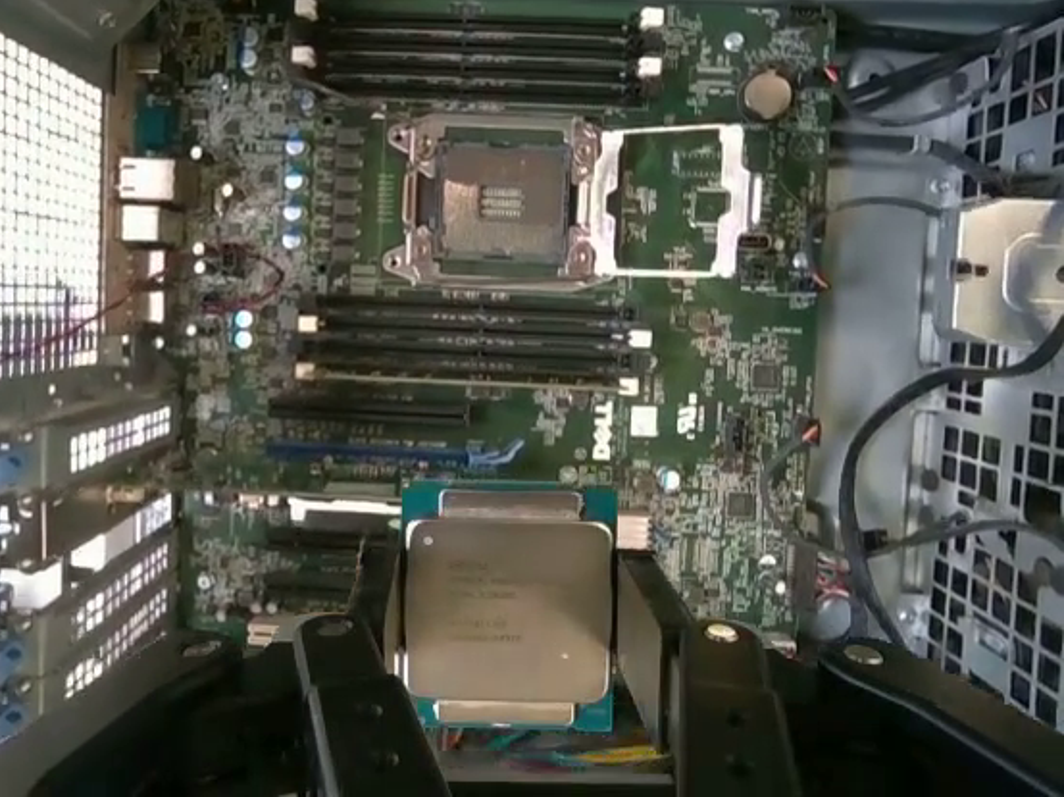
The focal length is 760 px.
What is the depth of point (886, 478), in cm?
35.7
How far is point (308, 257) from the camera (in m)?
0.343
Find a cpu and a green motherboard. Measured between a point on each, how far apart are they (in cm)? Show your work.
Cpu: at (508, 615), depth ≈ 15.5 cm
Green motherboard: at (737, 374), depth ≈ 34.1 cm
Offset across the image ≈ 12.5 cm
Depth offset = 34.1 − 15.5 = 18.6 cm
Total distance = √(offset across the image² + depth offset²) = √(12.5² + 18.6²) = 22.4 cm
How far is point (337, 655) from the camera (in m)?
0.101
